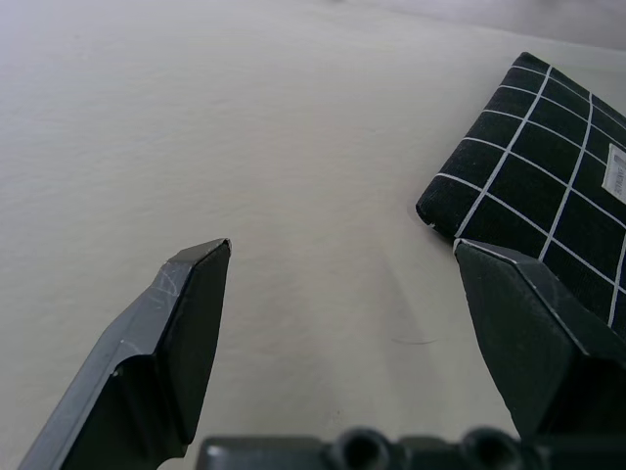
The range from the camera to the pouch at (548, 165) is 0.20 m.
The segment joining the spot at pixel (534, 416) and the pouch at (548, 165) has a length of 0.18 m.
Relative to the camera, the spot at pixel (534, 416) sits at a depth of 0.07 m.
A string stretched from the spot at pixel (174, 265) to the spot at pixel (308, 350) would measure 0.07 m.
